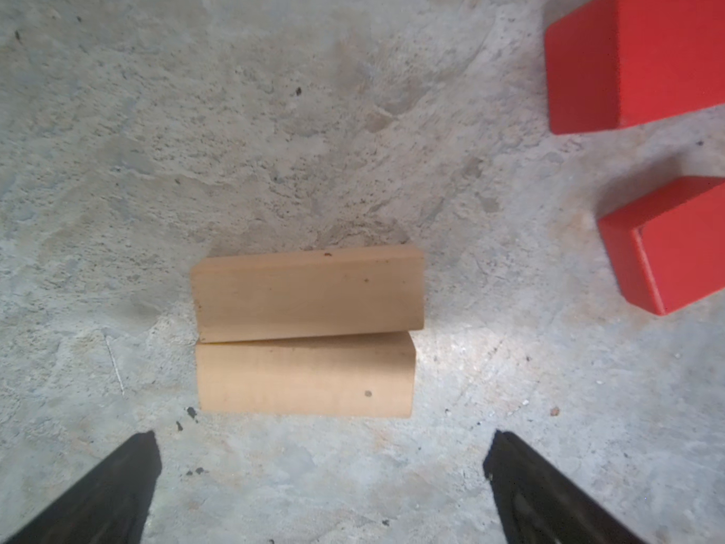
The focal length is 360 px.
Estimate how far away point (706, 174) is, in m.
0.114
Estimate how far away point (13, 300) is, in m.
0.132
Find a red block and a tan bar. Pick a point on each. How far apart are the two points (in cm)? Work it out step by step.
Red block: pixel (677, 243), depth ≈ 10.5 cm
Tan bar: pixel (339, 291), depth ≈ 11.2 cm
Difference across the image ≈ 10.1 cm
Depth difference = 11.2 - 10.5 = 0.7 cm
Straight-line distance = √(difference across the image² + depth difference²) = √(10.1² + 0.7²) = 10.1 cm
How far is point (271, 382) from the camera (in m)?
0.121
